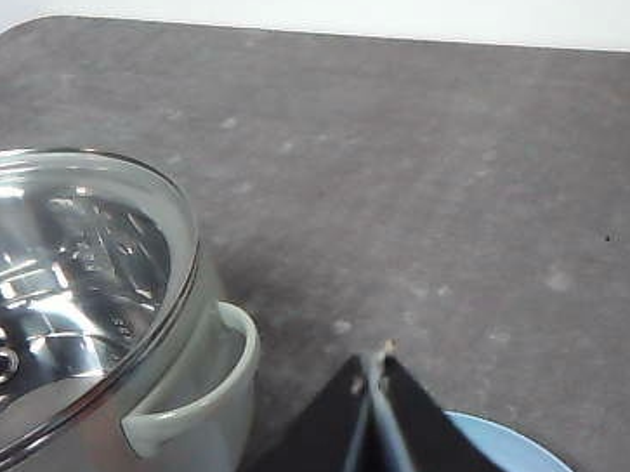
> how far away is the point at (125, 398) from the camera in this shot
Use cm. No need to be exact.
I'd estimate 32cm.
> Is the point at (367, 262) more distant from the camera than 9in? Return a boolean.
True
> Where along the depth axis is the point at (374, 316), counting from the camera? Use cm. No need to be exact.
Somewhere near 51cm.
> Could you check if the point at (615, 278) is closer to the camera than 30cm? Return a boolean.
False
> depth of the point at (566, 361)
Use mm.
About 452mm.
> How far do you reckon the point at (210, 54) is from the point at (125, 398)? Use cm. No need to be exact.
Around 62cm.
